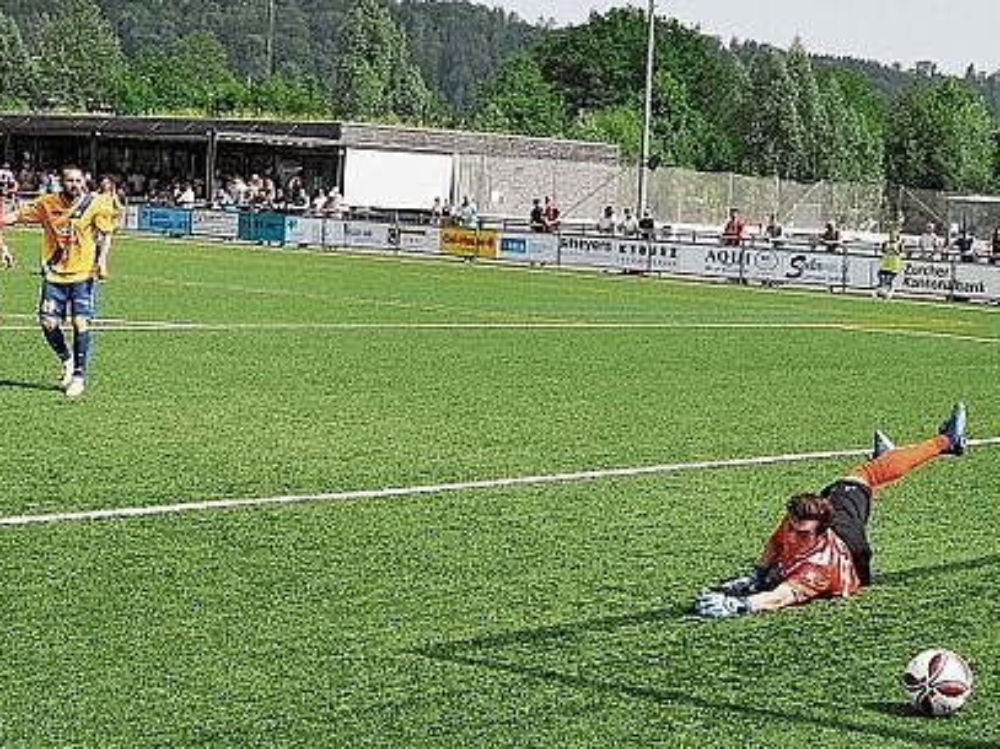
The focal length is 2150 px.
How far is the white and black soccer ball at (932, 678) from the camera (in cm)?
764.8
